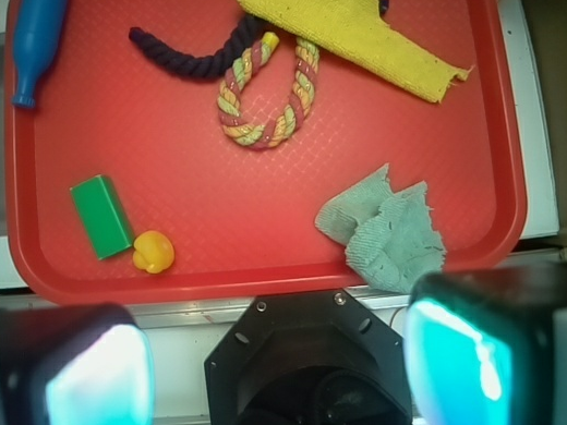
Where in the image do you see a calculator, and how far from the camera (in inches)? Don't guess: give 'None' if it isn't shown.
None

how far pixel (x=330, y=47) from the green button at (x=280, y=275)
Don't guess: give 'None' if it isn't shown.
None

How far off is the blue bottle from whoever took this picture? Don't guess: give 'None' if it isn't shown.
Approximately 10.4 in

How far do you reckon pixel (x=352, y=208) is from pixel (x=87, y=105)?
Approximately 9.1 in

